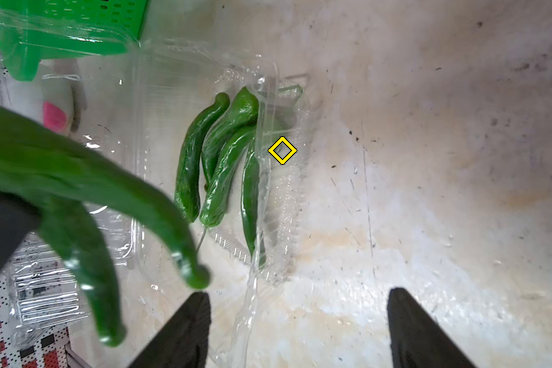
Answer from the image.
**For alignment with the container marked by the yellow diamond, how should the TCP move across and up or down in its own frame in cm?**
Left by 0.9 centimeters, up by 0.1 centimeters

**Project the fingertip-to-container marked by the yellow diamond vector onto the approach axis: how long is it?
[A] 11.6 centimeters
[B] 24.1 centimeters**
[A] 11.6 centimeters

